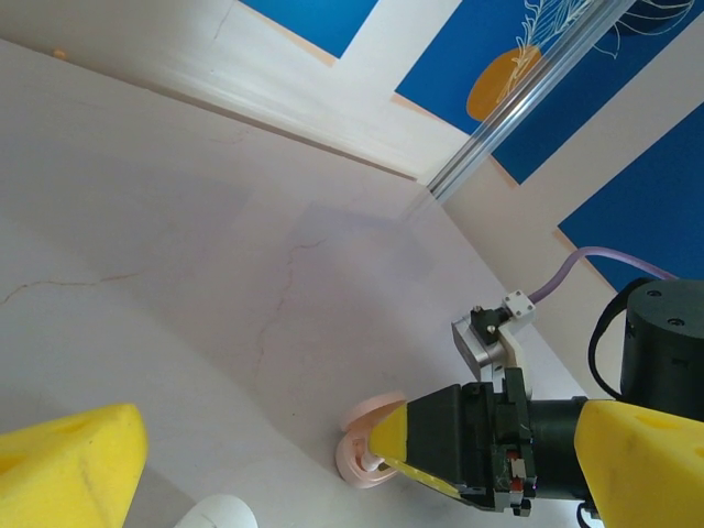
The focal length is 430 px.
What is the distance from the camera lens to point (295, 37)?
55.7 centimetres

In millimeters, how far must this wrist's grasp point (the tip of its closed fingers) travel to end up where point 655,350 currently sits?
181

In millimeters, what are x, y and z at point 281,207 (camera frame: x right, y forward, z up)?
(-82, 497, 64)

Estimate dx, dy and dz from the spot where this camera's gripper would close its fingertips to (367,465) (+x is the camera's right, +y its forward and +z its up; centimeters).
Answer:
(0.9, 20.2, -10.4)

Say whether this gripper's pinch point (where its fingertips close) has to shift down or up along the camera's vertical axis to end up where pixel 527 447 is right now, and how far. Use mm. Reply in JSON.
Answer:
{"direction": "down", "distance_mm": 63}

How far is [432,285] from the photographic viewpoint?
1.961 ft

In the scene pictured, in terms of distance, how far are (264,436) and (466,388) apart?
136 millimetres

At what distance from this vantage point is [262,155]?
55.2 centimetres

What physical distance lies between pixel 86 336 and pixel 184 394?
68 millimetres

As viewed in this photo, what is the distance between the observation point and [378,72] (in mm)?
657

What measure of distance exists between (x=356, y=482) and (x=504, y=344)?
137 millimetres

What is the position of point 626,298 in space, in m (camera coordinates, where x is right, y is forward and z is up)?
(0.158, 0.247, -0.020)

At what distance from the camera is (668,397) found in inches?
8.07

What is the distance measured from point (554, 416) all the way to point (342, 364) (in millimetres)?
182

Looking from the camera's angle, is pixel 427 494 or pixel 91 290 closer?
pixel 91 290

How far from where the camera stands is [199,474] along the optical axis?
9.60 inches

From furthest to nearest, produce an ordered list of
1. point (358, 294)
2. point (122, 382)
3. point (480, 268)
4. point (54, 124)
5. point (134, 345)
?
point (480, 268)
point (358, 294)
point (54, 124)
point (134, 345)
point (122, 382)

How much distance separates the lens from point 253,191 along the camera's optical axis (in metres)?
0.484

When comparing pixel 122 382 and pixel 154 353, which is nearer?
pixel 122 382

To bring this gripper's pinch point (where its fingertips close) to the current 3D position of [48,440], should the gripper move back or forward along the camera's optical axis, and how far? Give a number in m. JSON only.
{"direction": "back", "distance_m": 0.019}

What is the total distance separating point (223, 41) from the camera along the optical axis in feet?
1.701

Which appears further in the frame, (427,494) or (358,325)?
(358,325)

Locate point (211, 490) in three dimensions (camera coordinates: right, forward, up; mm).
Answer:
(-80, 243, -128)

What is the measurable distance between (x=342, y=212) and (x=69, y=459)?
20.57 inches

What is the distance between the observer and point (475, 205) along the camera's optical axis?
0.904m

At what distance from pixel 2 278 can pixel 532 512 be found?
1.510 ft

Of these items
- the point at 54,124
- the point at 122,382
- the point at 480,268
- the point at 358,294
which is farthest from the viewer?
the point at 480,268
